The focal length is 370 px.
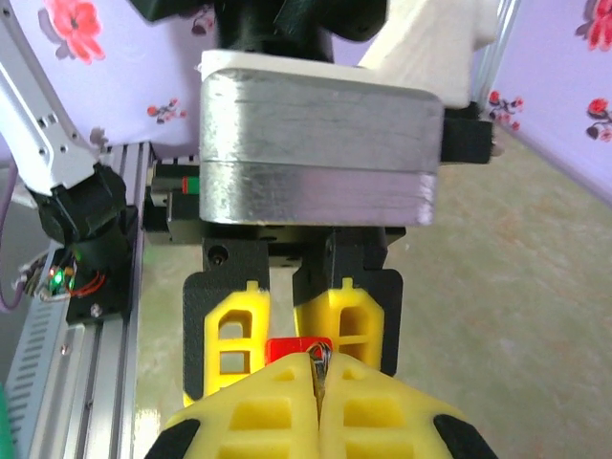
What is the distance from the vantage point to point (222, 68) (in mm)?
59

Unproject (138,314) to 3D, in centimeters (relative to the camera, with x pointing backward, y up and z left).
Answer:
(-44.4, -10.1, 20.4)

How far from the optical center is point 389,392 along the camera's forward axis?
0.234 feet

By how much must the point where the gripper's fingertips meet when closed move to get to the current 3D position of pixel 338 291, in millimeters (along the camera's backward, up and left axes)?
(-29, 17, -8)

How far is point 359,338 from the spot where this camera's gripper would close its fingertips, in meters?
0.04

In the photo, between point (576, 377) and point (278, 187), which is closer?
point (278, 187)

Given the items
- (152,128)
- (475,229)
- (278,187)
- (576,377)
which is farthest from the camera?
(152,128)

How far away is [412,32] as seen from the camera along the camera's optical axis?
0.07m

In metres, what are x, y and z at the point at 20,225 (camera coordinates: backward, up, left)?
(-0.566, 0.008, 0.443)

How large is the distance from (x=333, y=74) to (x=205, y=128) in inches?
0.90

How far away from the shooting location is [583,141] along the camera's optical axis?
64.3 centimetres

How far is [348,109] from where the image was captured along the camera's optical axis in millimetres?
61

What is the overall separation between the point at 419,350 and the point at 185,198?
363mm

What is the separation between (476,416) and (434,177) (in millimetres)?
373

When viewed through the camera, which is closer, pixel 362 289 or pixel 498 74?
pixel 362 289

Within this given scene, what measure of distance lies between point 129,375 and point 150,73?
51.7 centimetres

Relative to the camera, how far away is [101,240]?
44.6cm

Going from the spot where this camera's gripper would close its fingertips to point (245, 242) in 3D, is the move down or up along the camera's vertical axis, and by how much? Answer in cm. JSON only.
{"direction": "up", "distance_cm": 3.3}

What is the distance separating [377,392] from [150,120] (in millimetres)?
756

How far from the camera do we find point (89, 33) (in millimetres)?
594

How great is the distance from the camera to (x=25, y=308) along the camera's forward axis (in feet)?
1.49

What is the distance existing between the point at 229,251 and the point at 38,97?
13.14 inches

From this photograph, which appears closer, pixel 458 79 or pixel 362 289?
pixel 458 79

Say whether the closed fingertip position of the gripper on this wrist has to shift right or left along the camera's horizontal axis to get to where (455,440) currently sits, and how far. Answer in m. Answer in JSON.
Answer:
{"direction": "right", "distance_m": 0.021}

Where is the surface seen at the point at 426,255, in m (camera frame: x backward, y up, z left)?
(-0.510, -0.035, -0.161)

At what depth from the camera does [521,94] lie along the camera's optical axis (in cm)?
75.2

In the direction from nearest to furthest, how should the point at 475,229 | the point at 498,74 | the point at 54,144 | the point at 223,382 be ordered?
the point at 223,382 < the point at 54,144 < the point at 475,229 < the point at 498,74
